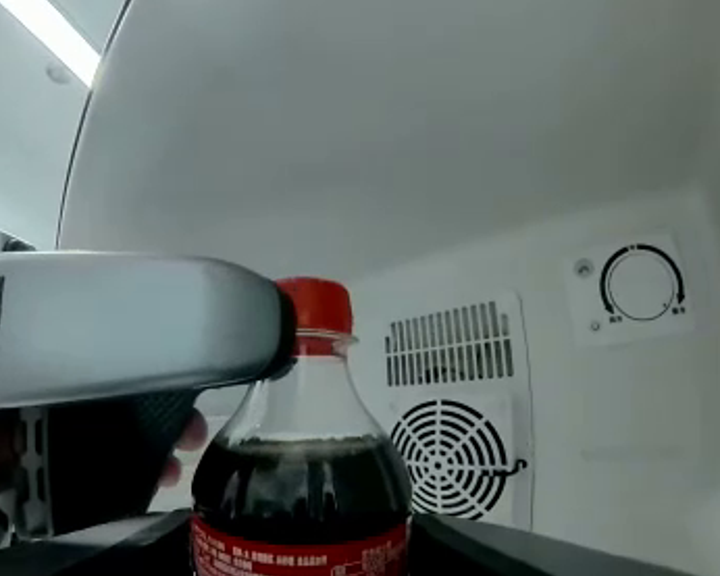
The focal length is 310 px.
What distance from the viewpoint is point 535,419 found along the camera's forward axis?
16.2cm

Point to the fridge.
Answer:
[625,450]

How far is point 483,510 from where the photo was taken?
15.4 centimetres

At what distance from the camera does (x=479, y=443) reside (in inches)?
6.61

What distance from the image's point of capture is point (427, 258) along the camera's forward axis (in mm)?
228

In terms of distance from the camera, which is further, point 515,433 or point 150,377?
point 515,433

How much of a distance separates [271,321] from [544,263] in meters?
0.178

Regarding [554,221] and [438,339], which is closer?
[554,221]

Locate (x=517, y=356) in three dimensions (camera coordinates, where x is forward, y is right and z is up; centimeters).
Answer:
(17.9, 9.4, -3.7)

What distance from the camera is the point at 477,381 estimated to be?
0.621 ft

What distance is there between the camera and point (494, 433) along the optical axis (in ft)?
0.548

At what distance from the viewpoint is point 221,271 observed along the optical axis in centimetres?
5.7

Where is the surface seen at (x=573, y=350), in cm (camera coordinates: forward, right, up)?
(16.1, 11.9, -2.9)

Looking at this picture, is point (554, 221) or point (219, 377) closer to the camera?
point (219, 377)

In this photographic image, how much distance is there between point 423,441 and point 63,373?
19.4 cm

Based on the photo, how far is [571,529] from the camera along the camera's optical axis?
131 mm

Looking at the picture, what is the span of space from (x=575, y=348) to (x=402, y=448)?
0.121 m

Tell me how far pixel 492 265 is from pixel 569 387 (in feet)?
0.282
